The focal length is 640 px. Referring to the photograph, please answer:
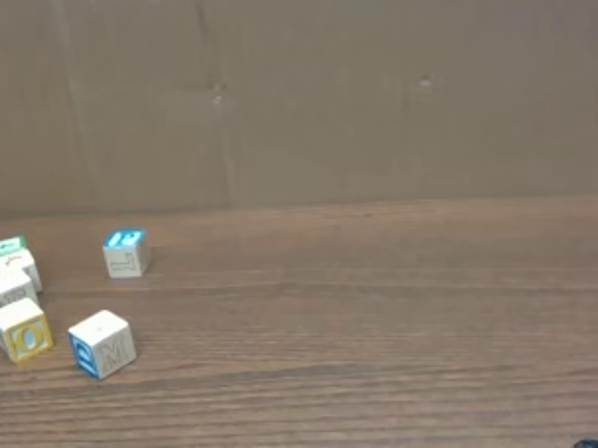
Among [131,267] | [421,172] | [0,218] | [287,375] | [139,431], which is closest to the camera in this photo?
[139,431]

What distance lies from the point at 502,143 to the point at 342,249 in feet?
0.599

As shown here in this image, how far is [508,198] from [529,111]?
0.082m

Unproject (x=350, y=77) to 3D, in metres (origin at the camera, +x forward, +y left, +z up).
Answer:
(0.587, -0.045, 0.132)

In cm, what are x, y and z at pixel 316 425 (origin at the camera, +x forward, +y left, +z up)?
(35.8, -0.9, -11.3)

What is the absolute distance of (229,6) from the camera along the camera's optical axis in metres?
0.572

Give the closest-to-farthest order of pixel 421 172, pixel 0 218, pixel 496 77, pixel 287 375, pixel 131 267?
1. pixel 287 375
2. pixel 131 267
3. pixel 496 77
4. pixel 421 172
5. pixel 0 218

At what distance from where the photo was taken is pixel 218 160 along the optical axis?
0.637m

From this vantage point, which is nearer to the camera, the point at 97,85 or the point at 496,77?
the point at 496,77

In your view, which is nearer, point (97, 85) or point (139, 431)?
point (139, 431)

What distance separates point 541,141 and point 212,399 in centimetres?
38.7

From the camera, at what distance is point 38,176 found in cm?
67.2

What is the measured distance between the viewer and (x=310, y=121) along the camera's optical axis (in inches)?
23.95

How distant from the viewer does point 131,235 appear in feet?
1.744

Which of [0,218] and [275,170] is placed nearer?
[275,170]

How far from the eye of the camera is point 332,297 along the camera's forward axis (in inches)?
18.89

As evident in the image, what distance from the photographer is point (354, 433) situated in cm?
35.1

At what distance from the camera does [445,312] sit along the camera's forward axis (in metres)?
0.448

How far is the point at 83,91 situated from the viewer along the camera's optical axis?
623 millimetres

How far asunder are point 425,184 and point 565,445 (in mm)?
328

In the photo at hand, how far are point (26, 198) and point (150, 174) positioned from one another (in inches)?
6.02

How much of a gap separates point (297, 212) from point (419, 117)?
0.473 feet

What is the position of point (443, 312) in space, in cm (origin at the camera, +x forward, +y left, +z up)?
(44.8, -9.8, -6.1)
